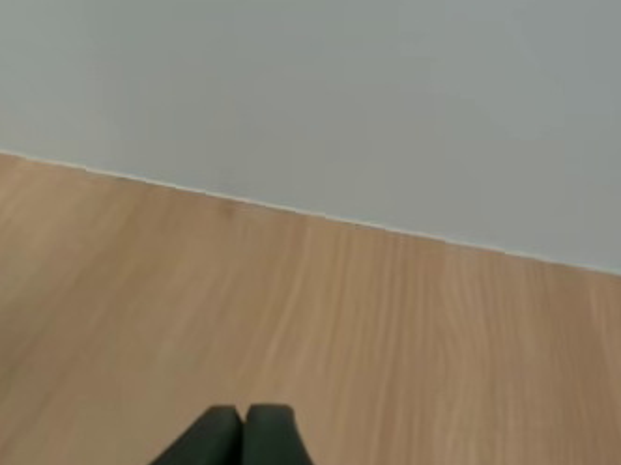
1. Compute the depth of the point at (x=43, y=140) in camera coordinates.
Options: 71 centimeters | 45 centimeters
45 centimeters
2. How far are the point at (x=588, y=81) and the point at (x=466, y=239) from each other?
Options: 7 centimeters | 11 centimeters
11 centimeters
3. How far does the point at (x=384, y=88) sit from the point at (x=43, y=140)?
Options: 21 centimeters | 8 centimeters | 13 centimeters
21 centimeters
